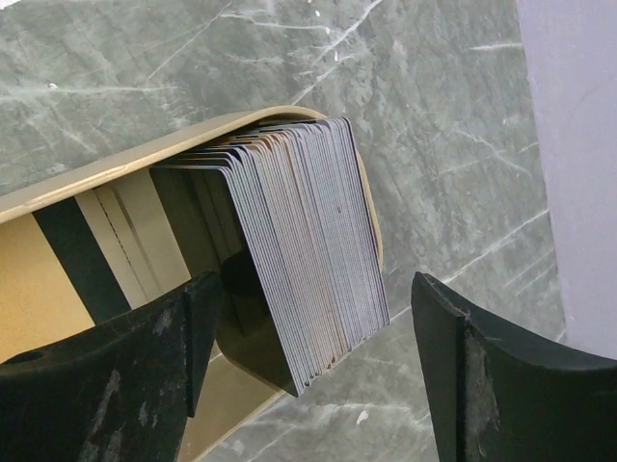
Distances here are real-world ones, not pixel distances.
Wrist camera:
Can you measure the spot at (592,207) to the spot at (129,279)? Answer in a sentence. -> The distance of the spot at (592,207) from the spot at (129,279) is about 35.7 cm.
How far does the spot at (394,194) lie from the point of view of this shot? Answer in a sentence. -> Seen from the camera, the spot at (394,194) lies at a depth of 24.5 cm.
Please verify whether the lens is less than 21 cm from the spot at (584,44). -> nope
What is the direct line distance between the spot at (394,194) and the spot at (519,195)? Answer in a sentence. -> As the crow flies, the spot at (394,194) to the spot at (519,195) is 15.0 cm.
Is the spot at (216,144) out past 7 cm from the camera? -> yep
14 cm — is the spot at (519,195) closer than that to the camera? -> nope
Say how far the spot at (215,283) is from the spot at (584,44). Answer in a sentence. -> Between the spot at (215,283) and the spot at (584,44), the distance is 29.2 cm.
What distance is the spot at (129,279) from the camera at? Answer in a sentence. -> In this image, the depth of the spot at (129,279) is roughly 16.4 cm.
